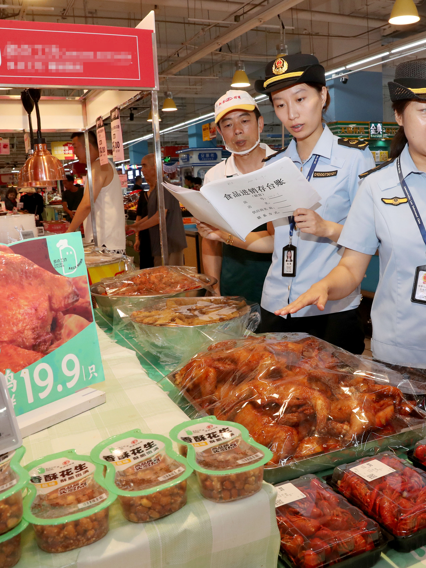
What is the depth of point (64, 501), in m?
0.82
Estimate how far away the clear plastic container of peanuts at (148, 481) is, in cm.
89.6
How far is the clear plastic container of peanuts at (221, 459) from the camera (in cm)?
92.3
